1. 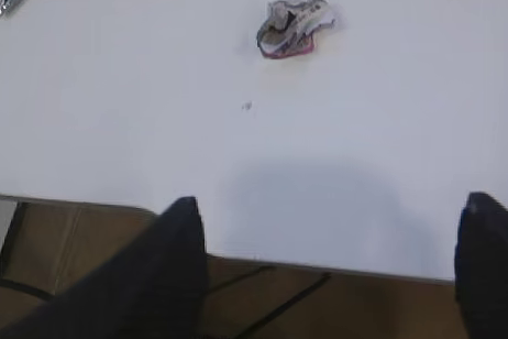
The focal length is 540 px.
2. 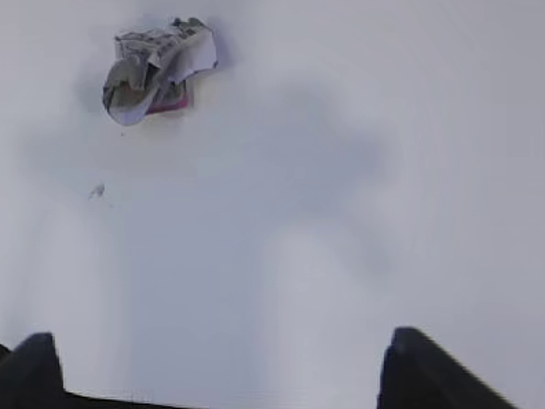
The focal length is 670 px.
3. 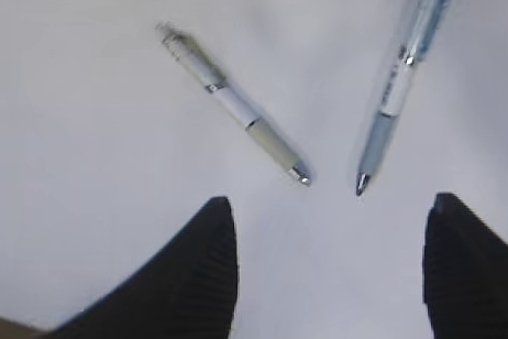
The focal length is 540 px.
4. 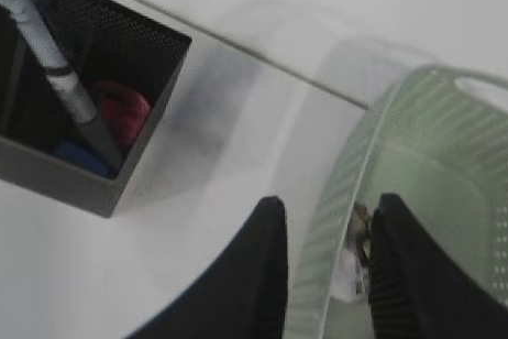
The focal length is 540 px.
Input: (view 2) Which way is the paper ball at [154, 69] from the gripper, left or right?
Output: Left.
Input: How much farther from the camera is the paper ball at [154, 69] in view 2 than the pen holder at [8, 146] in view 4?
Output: 86 mm.
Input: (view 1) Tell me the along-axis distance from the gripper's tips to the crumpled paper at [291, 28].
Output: 242 mm.
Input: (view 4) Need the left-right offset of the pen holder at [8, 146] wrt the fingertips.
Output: 120 mm left.
